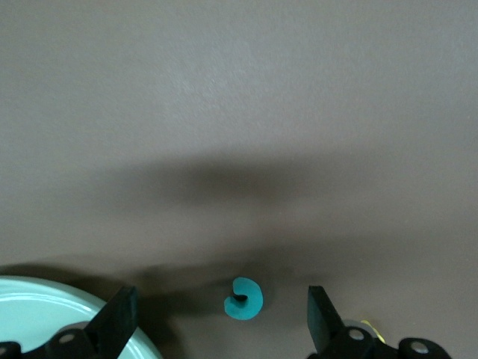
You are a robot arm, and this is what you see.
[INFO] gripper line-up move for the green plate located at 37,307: 111 mm to the left; 12 mm down
